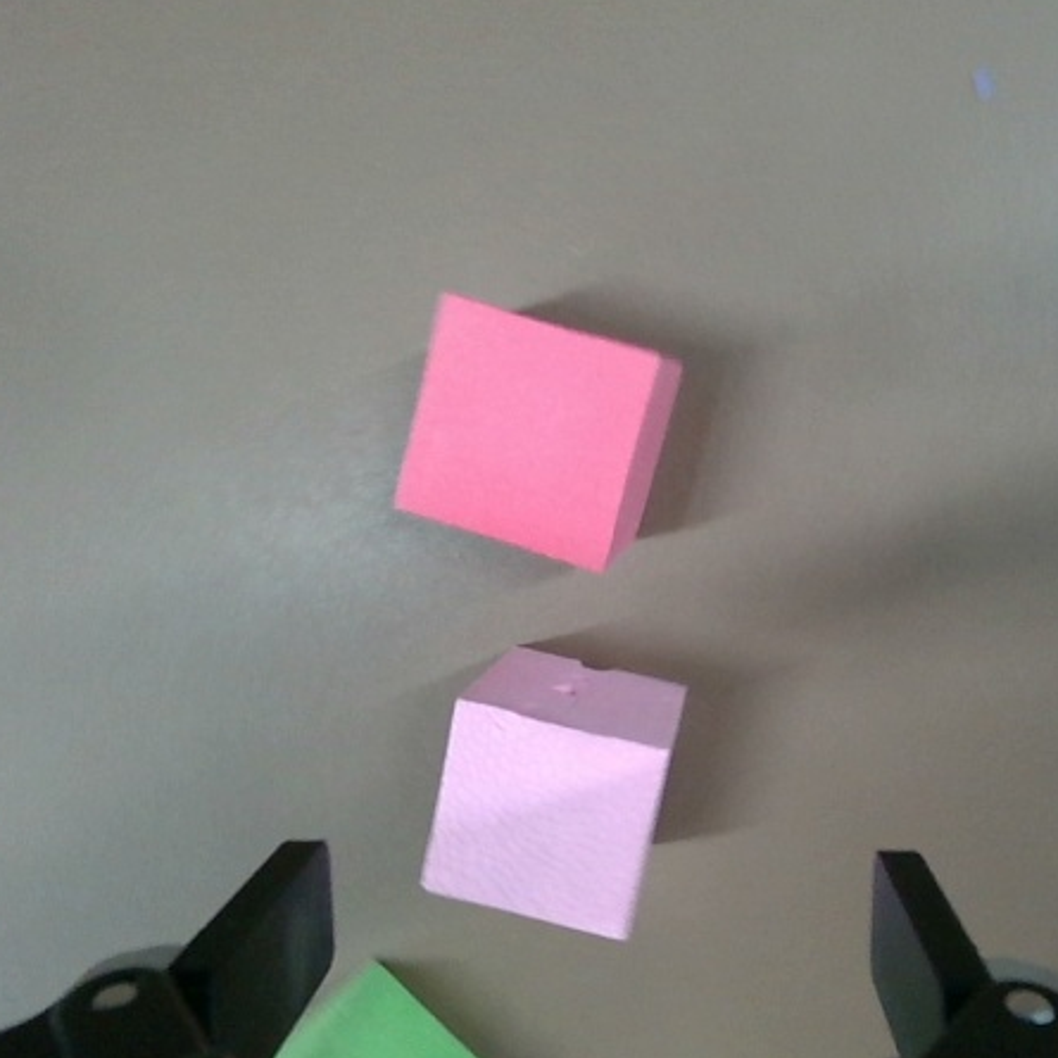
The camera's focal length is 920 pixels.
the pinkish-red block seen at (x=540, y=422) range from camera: 24.0 centimetres
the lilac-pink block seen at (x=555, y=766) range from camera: 25.4 centimetres
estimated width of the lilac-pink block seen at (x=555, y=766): 6.0 centimetres
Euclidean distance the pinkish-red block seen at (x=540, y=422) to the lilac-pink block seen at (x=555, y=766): 9.4 centimetres
